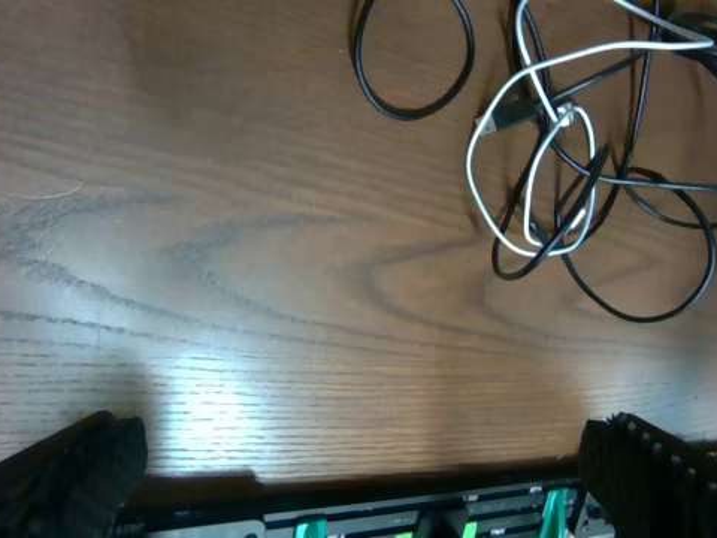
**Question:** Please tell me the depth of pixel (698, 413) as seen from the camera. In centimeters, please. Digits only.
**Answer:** 52.1

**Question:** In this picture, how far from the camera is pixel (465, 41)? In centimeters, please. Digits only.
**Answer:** 31.3

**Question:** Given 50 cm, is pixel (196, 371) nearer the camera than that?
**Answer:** yes

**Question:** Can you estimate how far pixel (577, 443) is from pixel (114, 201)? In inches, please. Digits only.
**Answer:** 17.5

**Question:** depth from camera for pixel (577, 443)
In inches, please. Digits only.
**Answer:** 18.1

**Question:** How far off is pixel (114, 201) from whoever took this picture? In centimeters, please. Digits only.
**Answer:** 26.6

